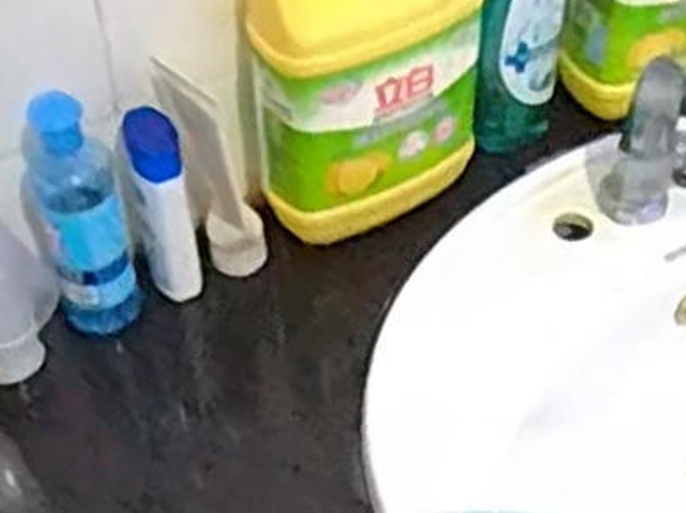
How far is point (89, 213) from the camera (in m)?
0.733
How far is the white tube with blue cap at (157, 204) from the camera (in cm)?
78.2
